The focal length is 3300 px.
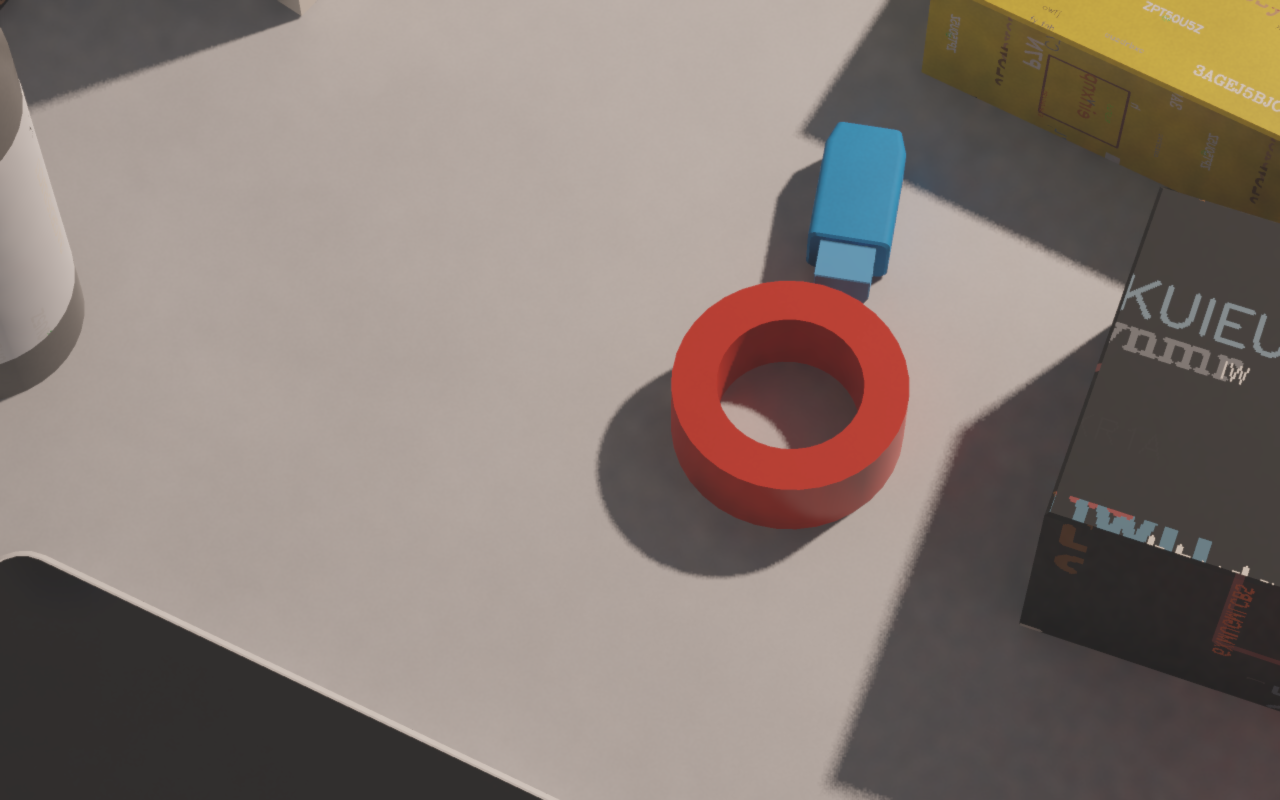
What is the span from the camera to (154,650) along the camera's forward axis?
69.5 centimetres

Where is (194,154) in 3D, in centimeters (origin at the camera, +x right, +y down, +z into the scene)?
(-10.3, -5.7, 76.4)

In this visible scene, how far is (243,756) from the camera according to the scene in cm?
68.3

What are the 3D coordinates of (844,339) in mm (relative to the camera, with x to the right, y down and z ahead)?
(45, -13, 717)

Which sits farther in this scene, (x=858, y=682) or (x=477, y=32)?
(x=477, y=32)

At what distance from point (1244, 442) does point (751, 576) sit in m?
0.112

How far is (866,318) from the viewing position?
0.720 m

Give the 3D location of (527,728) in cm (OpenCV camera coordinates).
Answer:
(-2.4, 6.9, 69.5)

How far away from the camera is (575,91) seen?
77.1 cm

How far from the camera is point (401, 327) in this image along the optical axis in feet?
2.432

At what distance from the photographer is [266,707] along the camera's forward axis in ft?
2.258

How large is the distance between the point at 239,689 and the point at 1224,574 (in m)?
0.205

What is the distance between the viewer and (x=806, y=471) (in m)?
0.702

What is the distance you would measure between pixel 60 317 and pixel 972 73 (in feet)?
0.707

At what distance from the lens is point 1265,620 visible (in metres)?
0.663

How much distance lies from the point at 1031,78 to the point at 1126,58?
28 millimetres

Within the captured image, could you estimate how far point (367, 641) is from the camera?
70.5 cm

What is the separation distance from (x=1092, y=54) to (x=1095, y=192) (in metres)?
0.039

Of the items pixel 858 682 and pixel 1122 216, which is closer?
pixel 858 682

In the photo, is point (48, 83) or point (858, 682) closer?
point (858, 682)

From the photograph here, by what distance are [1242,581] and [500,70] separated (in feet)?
0.740
